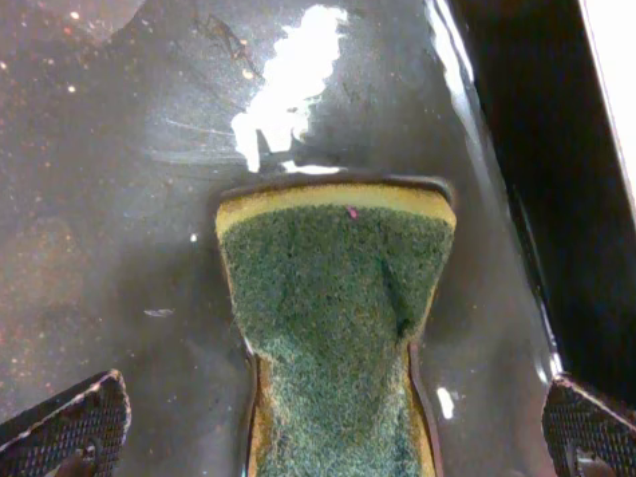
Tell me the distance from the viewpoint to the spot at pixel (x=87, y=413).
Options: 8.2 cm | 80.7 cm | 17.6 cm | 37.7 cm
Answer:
8.2 cm
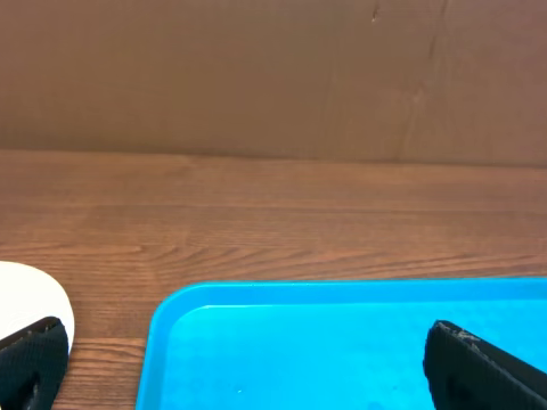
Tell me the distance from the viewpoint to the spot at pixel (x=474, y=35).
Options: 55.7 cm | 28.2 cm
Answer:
55.7 cm
